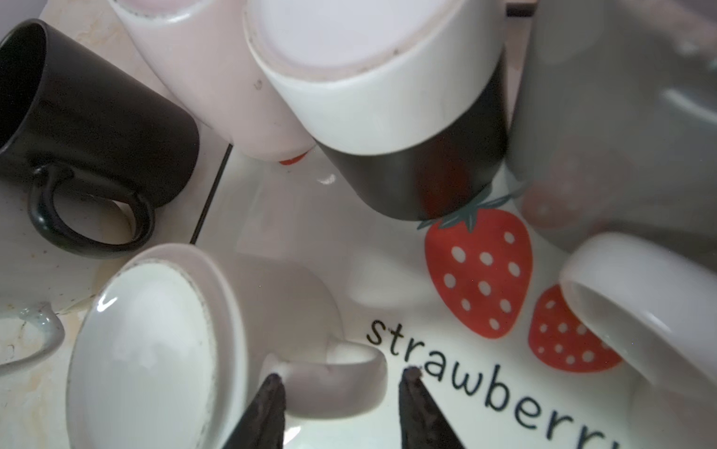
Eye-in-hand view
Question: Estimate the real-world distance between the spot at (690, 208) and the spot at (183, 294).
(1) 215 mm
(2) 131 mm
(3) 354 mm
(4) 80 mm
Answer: 2

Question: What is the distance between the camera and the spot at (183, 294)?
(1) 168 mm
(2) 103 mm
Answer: 2

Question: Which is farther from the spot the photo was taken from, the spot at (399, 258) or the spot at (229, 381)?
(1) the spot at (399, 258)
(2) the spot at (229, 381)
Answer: 1

